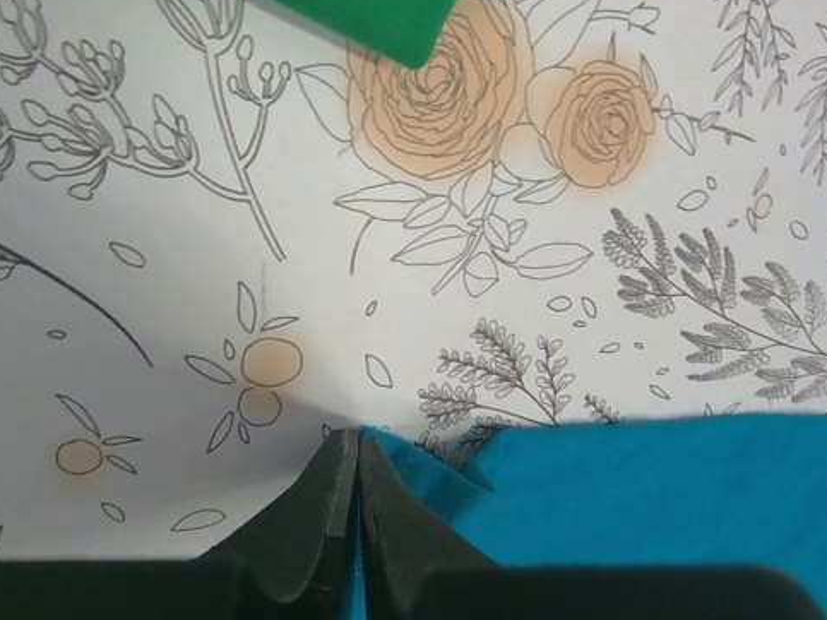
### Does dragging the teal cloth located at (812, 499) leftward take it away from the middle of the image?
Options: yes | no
no

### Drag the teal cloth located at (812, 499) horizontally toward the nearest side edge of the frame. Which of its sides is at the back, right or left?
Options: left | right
left

